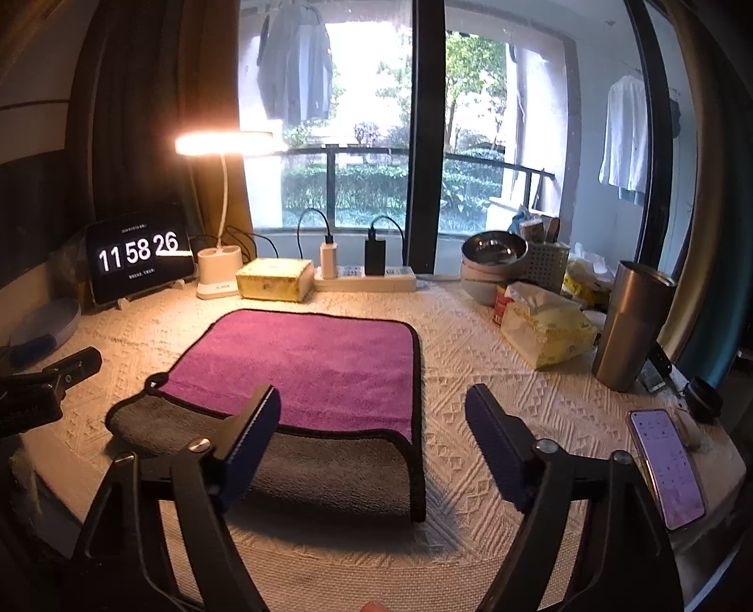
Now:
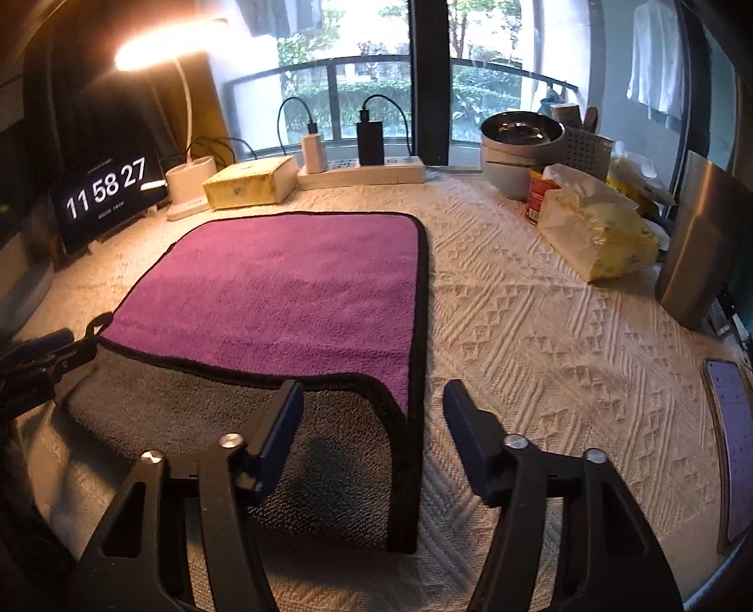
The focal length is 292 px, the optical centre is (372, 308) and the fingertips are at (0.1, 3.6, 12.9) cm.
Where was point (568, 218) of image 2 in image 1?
[522, 324]
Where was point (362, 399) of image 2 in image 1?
[388, 442]
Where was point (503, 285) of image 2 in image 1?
[471, 375]
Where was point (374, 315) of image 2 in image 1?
[387, 396]
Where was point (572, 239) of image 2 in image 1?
[524, 339]
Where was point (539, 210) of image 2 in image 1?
[502, 316]
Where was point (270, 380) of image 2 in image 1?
[325, 433]
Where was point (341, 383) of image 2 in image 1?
[373, 434]
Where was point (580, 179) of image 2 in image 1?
[533, 292]
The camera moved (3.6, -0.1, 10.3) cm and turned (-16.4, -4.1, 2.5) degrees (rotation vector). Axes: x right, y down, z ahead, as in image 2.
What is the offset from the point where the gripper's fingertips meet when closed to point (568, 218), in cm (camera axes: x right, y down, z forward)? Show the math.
Same point in image 1: (522, 324)
Lens distortion: too large to triangulate
Depth by eye ≈ 21.4 cm
Right of the camera ≈ 18.0 cm
Down from the camera ≈ -8.3 cm
From the fingertips = (right, down, depth) - fingertips = (18.0, -8.3, 21.4) - (0.1, 3.6, 12.9) = (17.9, -11.9, 8.5) cm
Is that point where the fingertips would close? no
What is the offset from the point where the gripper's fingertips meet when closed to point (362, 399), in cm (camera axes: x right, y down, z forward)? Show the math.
Same point in image 1: (388, 442)
Lens distortion: small
Corrected for the turn = (388, 442) rotated by (16.4, 4.1, -2.5) degrees = (411, 350)
Disparity in x = 411 - 362 = 49 px
Pixels from centre = 411 - 372 = 39 px
Depth = (focal length * move right - pixels from centre * move ahead) / disparity = (292 * 3.6 - 39 * 10.3) / 49 = (1051.2 - 401.7) / 49 = 649.5 / 49 = 13.3 cm
Right of the camera ≈ -0.5 cm
Down from the camera ≈ 4.3 cm
From the fingertips = (right, down, depth) - fingertips = (-0.5, 4.3, 13.3) - (0.1, 3.6, 12.9) = (-0.6, 0.7, 0.4) cm
Is that point where the fingertips would close? yes
